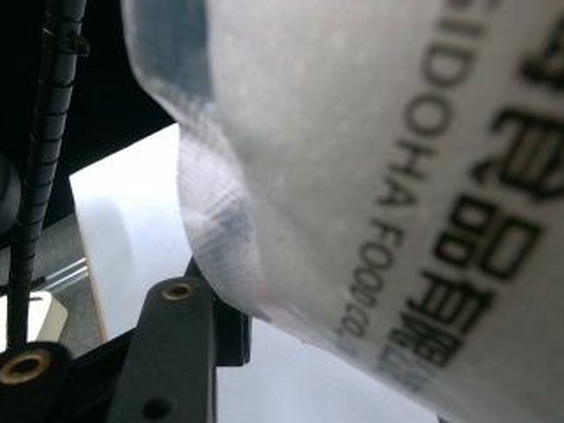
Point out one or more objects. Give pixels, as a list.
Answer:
- bag (432, 201)

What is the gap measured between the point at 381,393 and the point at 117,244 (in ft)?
0.703

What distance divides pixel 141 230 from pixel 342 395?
191 mm

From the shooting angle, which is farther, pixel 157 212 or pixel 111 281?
pixel 157 212

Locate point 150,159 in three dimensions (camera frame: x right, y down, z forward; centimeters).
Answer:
(-12.1, -4.8, 35.0)

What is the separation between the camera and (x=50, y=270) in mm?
1225

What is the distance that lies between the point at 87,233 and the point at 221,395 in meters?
0.182

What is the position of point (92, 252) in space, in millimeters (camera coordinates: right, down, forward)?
(-146, 32, 292)

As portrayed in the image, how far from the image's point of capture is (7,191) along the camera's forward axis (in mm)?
221

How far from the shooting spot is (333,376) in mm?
195

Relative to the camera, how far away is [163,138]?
0.368m

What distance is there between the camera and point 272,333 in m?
0.218

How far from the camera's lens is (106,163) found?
361 mm

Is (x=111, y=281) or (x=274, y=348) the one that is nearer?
(x=274, y=348)

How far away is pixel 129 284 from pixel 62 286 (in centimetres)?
110.8

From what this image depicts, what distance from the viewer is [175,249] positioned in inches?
10.83

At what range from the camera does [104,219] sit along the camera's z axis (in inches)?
12.27
